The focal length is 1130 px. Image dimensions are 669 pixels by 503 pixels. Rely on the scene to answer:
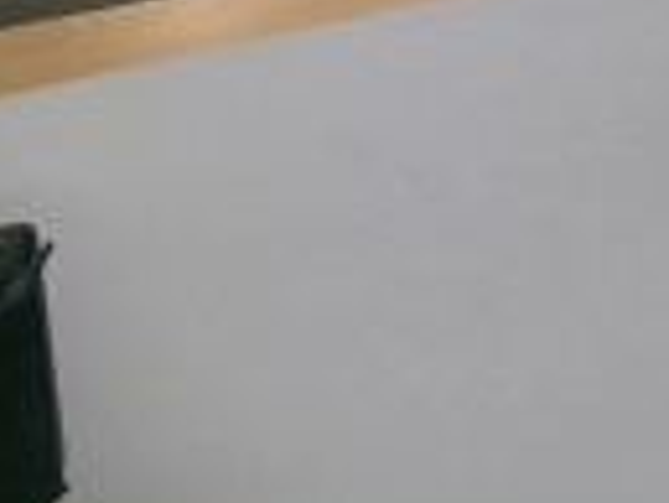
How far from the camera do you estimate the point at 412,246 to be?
0.40 metres

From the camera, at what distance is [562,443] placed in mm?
330

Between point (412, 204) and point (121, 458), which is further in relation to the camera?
point (412, 204)

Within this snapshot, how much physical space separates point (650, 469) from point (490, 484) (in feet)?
0.16

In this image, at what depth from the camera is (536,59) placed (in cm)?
51.0

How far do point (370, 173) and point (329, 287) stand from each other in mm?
70

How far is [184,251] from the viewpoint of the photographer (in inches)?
15.61

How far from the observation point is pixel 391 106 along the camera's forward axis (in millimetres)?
475

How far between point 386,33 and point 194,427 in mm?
252

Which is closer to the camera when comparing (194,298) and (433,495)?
(433,495)

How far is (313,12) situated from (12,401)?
1.638 ft

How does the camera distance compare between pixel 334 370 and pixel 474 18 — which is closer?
pixel 334 370

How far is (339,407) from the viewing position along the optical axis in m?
0.34

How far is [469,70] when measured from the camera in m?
0.50

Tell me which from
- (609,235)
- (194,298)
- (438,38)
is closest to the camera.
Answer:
(194,298)

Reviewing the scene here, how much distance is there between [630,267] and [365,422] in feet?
0.39

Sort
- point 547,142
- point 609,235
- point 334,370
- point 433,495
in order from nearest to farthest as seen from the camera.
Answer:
point 433,495, point 334,370, point 609,235, point 547,142

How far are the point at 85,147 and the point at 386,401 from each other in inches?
6.81

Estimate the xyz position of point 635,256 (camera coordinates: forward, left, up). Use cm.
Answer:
(39.9, -10.9, -0.2)

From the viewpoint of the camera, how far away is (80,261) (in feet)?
1.29

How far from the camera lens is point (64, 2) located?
1.81m

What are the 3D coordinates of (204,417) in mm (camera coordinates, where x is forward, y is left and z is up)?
(337, 37, -48)

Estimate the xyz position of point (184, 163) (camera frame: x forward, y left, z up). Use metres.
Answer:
(0.439, 0.056, 0.034)
